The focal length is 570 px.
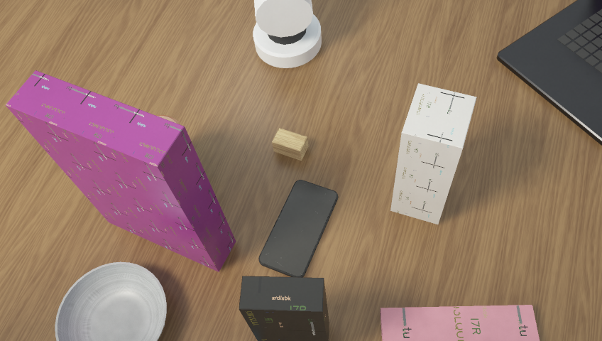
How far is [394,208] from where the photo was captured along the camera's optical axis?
2.645 ft

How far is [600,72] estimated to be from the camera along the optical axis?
895 millimetres

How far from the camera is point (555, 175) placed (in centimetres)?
82.6

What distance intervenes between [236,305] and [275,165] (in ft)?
0.724

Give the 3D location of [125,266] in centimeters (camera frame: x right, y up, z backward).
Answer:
(-23.8, -12.9, -76.9)

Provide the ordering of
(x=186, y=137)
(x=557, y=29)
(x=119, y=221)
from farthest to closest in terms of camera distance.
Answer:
(x=557, y=29) > (x=119, y=221) > (x=186, y=137)

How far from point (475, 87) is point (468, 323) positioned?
0.389 metres

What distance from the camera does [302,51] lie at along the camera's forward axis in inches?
36.84

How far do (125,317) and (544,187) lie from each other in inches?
24.21

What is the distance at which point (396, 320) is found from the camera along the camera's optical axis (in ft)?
2.371

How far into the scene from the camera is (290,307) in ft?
1.899

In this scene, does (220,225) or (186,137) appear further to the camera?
(220,225)

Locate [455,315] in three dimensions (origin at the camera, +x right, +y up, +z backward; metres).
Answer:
(0.196, -0.184, -0.721)

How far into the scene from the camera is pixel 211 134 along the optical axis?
2.976 feet

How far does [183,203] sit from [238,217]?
0.726 feet

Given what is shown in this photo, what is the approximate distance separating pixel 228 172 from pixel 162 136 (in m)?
0.320

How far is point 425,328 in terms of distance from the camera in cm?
71.5

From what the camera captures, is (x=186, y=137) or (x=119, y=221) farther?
(x=119, y=221)

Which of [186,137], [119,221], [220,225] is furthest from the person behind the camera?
[119,221]

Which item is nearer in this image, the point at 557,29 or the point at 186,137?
the point at 186,137

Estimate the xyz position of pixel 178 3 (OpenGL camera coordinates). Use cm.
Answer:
(-22.9, 31.3, -106.1)

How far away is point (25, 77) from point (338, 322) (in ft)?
2.275

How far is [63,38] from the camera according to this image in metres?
1.038
